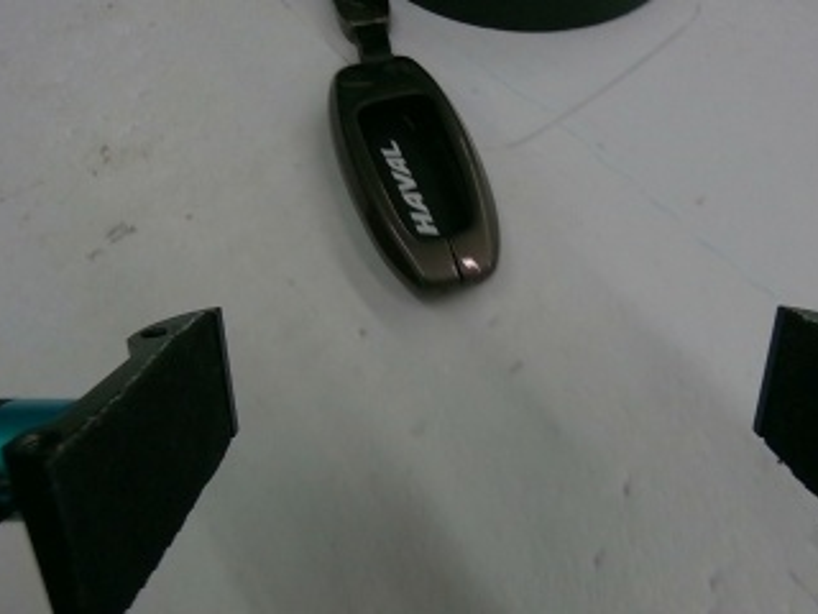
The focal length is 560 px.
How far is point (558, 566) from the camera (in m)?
0.134
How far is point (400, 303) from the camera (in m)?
0.162
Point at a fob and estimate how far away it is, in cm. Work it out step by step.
Position in the image: (405, 152)
Edge pixels: (343, 167), (459, 121)
Span in the image = √((459 - 343)² + (167 - 121)²) = 125 px
True span ≈ 3.8 cm
Depth = focal length × true span / span in the image = 560 × 3.8 / 125 = 17.0 cm
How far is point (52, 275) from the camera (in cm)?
16.2
